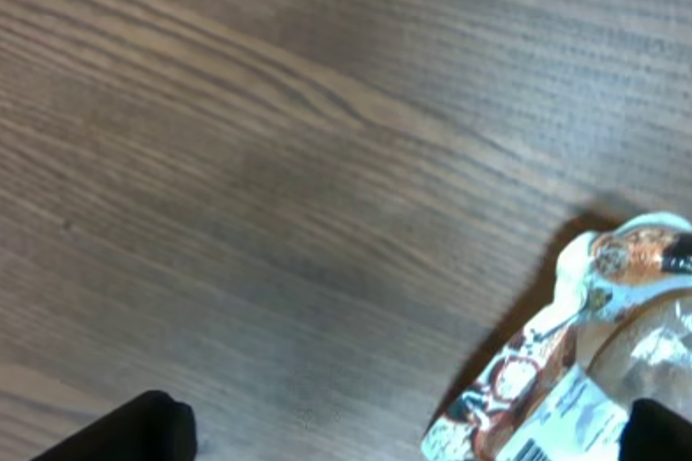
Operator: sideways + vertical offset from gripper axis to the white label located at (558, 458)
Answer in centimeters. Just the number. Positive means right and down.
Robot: 6.1, 10.6
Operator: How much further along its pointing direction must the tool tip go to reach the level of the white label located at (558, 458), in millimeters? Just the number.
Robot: 87
